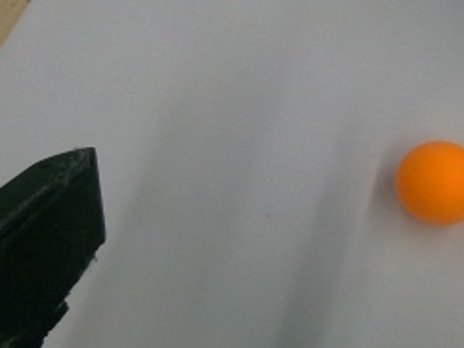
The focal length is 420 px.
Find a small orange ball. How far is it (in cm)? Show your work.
Location: (440, 178)
Endpoints: (440, 142), (440, 224)
Apparent size = 224 - 142 = 82 px
True size: about 3.8 cm
Distance from the camera = focal length * true size / apparent size = 420 * 3.8 / 82 = 19.5 cm
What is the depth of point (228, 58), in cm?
27.8
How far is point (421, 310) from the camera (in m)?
0.199
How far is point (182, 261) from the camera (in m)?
0.230
